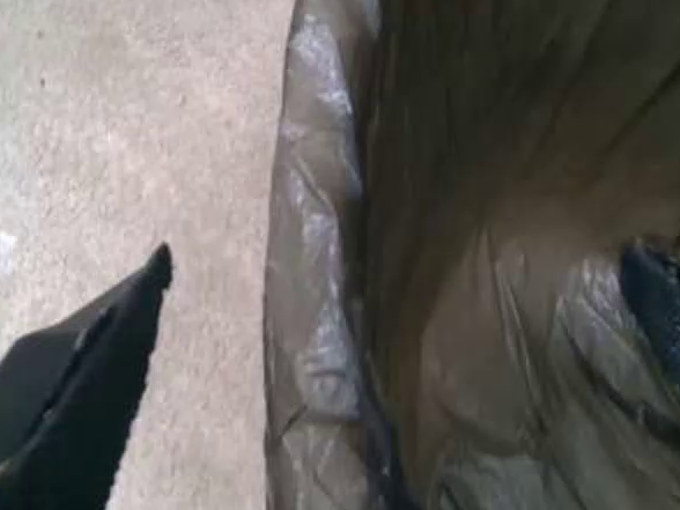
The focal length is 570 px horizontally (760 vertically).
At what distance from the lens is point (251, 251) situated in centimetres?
34.5

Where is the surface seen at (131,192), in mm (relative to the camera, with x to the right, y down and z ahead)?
(-127, -28, 350)

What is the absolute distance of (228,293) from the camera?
337 millimetres

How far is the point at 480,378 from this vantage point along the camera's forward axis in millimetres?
309

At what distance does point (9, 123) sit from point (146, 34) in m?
0.10

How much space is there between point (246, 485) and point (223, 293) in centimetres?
8.4

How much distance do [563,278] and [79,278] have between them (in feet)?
0.91

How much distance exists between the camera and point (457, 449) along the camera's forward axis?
30.1 cm

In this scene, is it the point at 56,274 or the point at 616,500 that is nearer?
the point at 616,500

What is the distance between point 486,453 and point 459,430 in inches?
0.63

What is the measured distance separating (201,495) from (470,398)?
0.484 feet

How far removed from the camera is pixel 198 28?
38.6cm

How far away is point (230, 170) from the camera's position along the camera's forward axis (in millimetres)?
360

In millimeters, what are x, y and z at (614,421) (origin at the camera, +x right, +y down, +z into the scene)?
(145, 66, 299)

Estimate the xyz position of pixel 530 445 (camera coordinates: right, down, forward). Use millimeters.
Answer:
(100, 75, 300)

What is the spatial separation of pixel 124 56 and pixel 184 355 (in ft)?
0.52

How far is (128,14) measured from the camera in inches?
15.14

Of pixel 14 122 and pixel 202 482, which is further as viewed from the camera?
pixel 14 122

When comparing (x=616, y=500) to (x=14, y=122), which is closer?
(x=616, y=500)

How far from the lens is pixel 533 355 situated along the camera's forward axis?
310mm

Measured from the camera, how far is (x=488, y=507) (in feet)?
0.95
